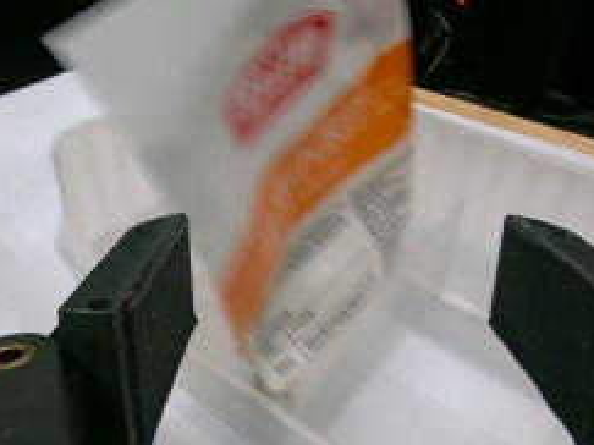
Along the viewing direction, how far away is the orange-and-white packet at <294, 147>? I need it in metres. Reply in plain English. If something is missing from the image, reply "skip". Around 0.167 m.
